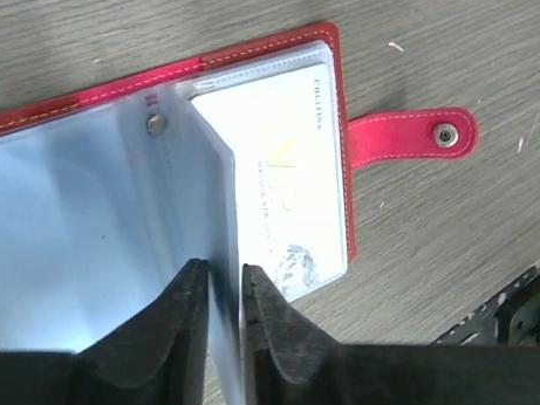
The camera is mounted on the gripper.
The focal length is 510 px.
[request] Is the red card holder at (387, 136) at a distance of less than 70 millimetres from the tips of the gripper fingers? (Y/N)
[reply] N
